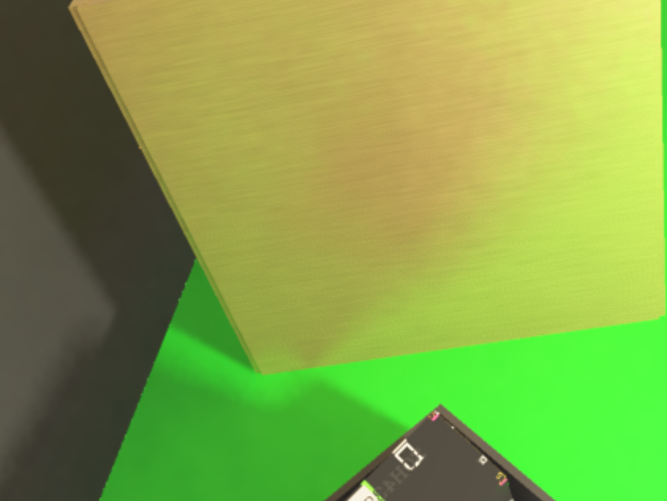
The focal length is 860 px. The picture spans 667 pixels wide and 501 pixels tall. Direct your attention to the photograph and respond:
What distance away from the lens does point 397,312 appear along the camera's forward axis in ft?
2.702

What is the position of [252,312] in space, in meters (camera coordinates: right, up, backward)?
(-0.078, -0.059, -0.834)

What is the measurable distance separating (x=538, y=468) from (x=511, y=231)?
0.206m

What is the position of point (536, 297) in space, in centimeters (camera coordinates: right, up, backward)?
(19.2, -4.5, -80.1)

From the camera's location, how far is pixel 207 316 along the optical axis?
0.986 m

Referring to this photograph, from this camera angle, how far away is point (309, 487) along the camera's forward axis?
0.784 metres

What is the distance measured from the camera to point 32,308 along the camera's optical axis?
3.124 ft

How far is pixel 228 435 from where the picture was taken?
853mm

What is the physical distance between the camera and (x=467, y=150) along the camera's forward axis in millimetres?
689

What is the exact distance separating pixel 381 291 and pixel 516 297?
0.127 meters

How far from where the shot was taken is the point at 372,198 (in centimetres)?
72.9

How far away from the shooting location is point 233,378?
907 mm

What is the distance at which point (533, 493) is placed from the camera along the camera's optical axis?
637 mm

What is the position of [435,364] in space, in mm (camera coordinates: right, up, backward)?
(101, -113, -847)
